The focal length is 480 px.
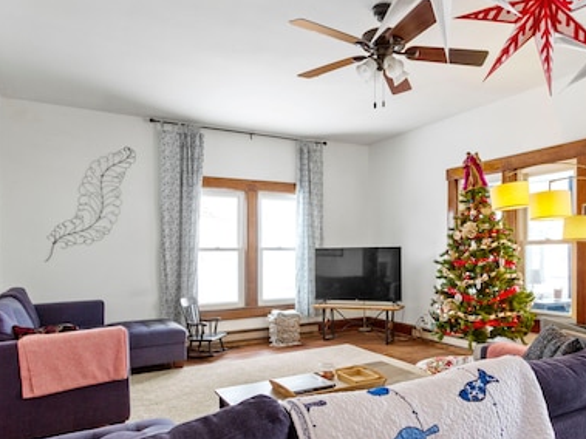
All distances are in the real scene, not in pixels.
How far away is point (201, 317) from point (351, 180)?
280 cm

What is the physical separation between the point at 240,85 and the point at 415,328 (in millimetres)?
3601

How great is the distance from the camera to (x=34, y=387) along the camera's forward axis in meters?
2.95

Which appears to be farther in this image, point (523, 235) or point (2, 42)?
point (523, 235)

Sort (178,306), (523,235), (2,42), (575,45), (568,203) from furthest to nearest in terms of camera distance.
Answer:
1. (178,306)
2. (523,235)
3. (2,42)
4. (568,203)
5. (575,45)

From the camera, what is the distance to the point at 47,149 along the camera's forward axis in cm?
550

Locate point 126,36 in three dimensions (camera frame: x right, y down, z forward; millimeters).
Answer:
(-1144, -1286, 3681)

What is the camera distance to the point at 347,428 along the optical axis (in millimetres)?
1031

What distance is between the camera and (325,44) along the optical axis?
142 inches

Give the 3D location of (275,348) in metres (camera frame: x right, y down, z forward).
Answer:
(-0.18, 1.55, 5.80)

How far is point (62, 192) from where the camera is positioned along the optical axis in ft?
18.2

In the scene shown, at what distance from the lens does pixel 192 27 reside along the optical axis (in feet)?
11.4

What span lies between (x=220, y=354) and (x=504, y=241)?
3.40m

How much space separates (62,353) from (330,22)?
2.67m

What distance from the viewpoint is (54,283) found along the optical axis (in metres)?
5.46

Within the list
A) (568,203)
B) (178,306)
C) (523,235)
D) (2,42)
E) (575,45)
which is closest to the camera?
(575,45)

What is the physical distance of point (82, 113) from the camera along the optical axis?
18.5 ft

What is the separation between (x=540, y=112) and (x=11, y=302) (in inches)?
186

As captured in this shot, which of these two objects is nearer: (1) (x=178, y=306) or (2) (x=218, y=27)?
(2) (x=218, y=27)

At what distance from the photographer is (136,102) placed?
5.32m

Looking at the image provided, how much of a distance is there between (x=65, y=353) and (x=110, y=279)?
2.71 meters

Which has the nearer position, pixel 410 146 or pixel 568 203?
pixel 568 203

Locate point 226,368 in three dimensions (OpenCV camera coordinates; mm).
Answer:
(-635, 1494, 4899)
